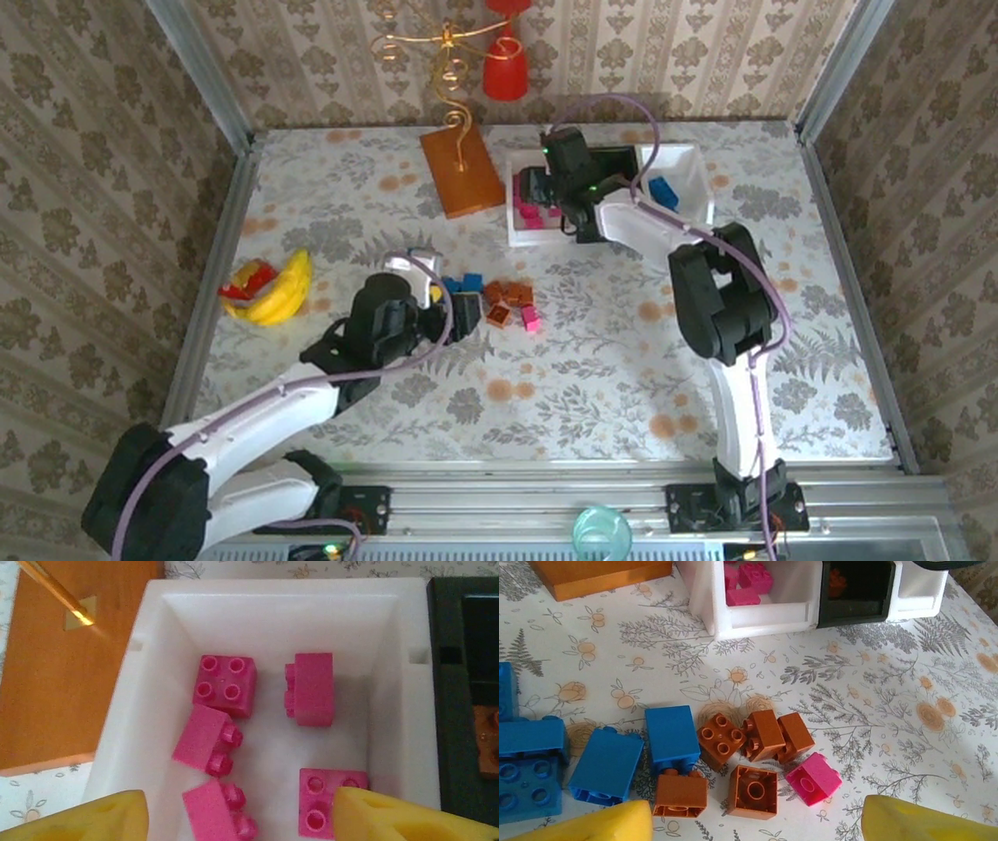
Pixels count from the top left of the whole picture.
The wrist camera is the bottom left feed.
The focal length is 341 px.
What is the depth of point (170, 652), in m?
0.17
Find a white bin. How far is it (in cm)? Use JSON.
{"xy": [277, 595], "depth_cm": 14.5}
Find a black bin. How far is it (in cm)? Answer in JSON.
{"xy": [468, 615], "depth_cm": 13.2}
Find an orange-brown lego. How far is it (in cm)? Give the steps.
Position in the image: (494, 742)
Edge pixels: (492, 706), (492, 777)
Apparent size = 777 - 706 = 71 px
Actual size ≈ 3.2 cm
Depth = focal length × actual size / apparent size = 341 × 3.2 / 71 = 15.4 cm
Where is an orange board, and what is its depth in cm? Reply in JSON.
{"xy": [68, 642], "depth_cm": 23.7}
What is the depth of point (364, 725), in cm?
18.7
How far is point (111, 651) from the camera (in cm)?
22.6
